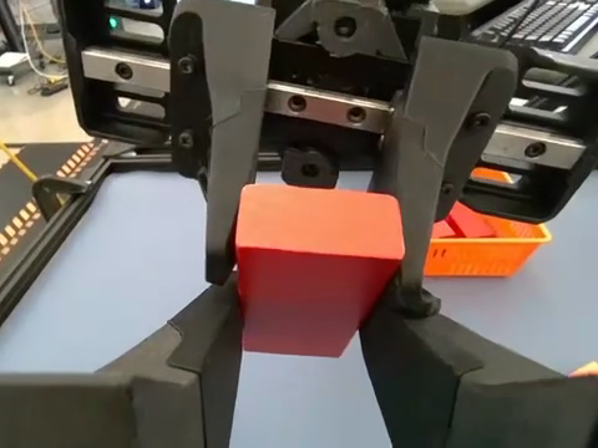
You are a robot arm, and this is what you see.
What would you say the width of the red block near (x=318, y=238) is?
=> roughly 3.2 cm
